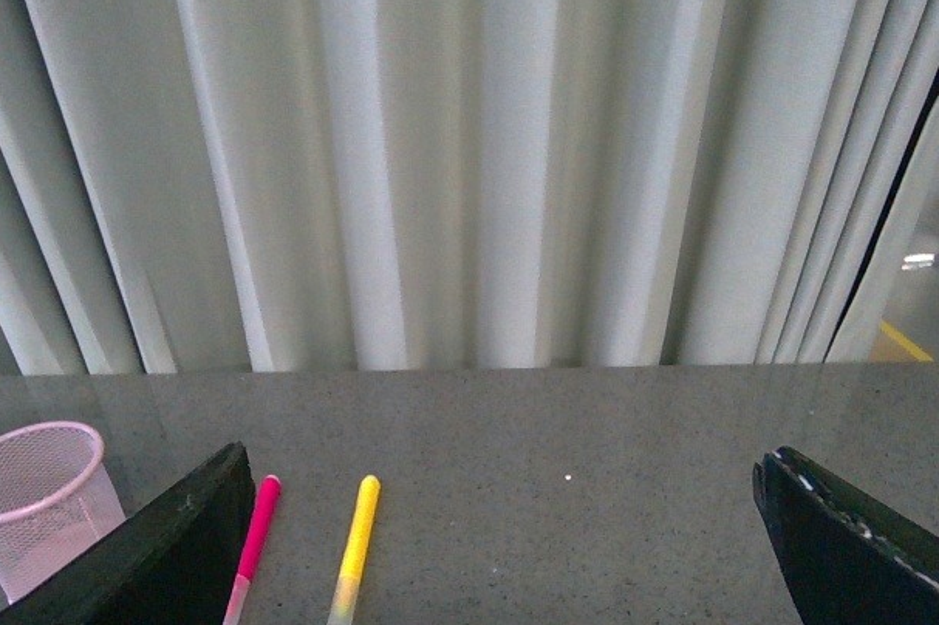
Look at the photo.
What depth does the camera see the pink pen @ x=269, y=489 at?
Approximately 49.6 cm.
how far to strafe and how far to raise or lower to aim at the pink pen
Move the gripper 15.0 cm left and 29.3 cm down.
